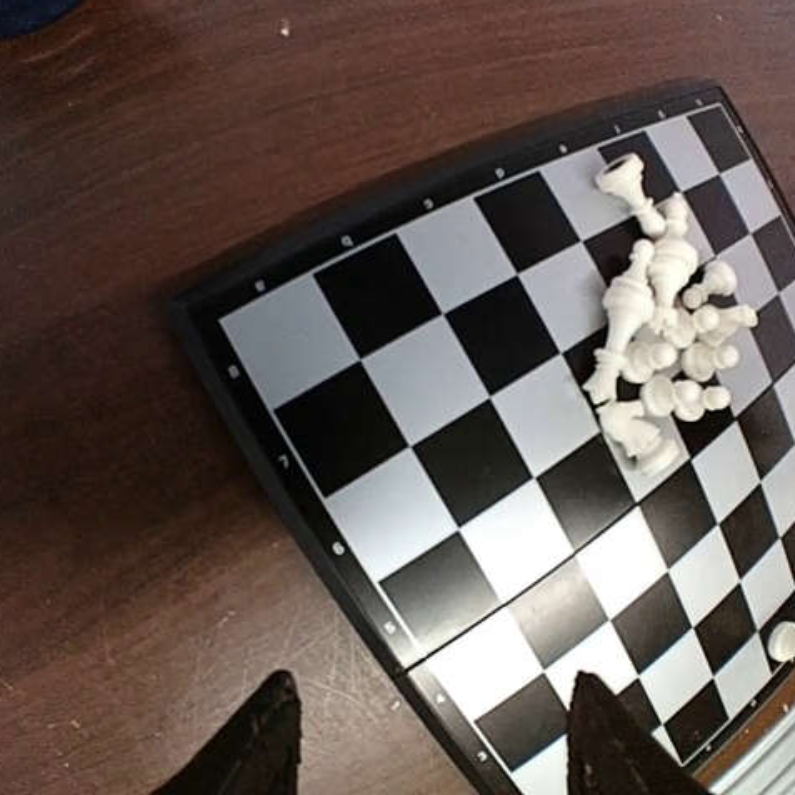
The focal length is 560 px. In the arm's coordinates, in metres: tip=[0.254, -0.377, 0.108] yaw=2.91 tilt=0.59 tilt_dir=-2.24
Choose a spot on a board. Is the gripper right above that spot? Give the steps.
Board: pixel (394, 357)
Where the gripper would land: (365, 601)
Gap right in the picture ≈ 0.007 m
Gap up in the picture ≈ 0.078 m
Picture right, in the arm's axes = (cos(yaw), sin(yaw)) = (cos(2.91), sin(2.91)) = (-0.973, 0.230)
Picture up, in the arm's axes = (-sin(yaw), cos(yaw)) = (-0.230, -0.973)
Move = gap right · picture right + gap up · picture up = 0.007 · (-0.973, 0.230) + 0.078 · (-0.230, -0.973) = (-0.025, -0.074) m
Goal = tip + move = (0.254, -0.377) + (-0.025, -0.074) = (0.229, -0.451) m
Distance to move = √((-0.025)² + (-0.074)²) = 0.078 m
Lined up (within 0.02 m)? 0.078 ≥ 0.02, so no
